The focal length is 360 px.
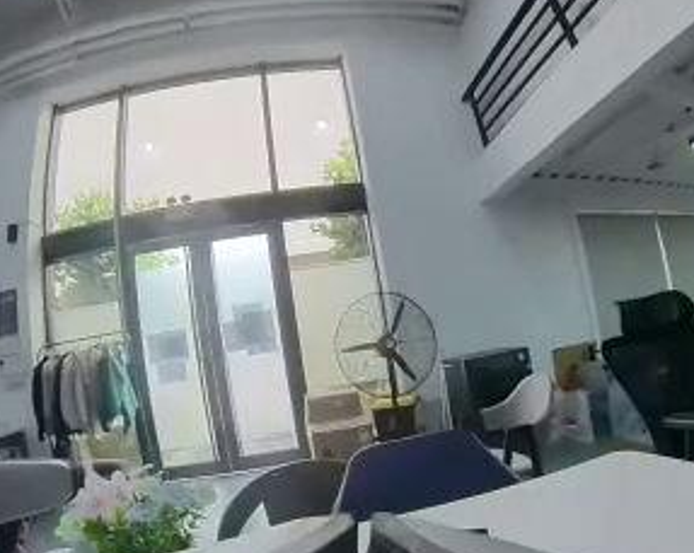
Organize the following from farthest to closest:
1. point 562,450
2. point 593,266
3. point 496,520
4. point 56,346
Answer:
1. point 593,266
2. point 56,346
3. point 562,450
4. point 496,520

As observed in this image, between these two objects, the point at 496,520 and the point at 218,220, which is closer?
the point at 496,520

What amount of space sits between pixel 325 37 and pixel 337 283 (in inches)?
117.51

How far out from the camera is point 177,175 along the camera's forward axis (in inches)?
150.73

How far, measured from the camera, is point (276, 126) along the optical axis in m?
4.10

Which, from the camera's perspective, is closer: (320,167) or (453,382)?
(453,382)

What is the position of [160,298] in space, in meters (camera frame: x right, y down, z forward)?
(-1.895, 0.178, 3.535)

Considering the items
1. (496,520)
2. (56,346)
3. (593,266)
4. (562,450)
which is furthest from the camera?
(593,266)

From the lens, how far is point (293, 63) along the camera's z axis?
433.2 cm

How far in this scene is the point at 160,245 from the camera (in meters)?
3.64

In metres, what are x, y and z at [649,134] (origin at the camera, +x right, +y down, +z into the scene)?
(2.781, -1.458, 2.798)

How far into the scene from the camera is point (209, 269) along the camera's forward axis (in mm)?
3661

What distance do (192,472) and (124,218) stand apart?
2.72 metres

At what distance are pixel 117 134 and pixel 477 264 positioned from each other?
4230 mm

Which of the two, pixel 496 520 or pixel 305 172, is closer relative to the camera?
pixel 496 520

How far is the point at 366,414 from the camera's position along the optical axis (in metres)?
2.99

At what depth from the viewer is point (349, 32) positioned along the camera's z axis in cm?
419.5

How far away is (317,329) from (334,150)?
200.0 cm

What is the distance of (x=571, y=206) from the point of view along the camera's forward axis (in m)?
3.93

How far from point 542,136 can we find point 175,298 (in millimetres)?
3642

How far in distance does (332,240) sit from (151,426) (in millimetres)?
2648

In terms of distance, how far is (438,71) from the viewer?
4144 millimetres

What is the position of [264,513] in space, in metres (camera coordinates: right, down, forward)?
(-0.303, 0.825, 1.106)
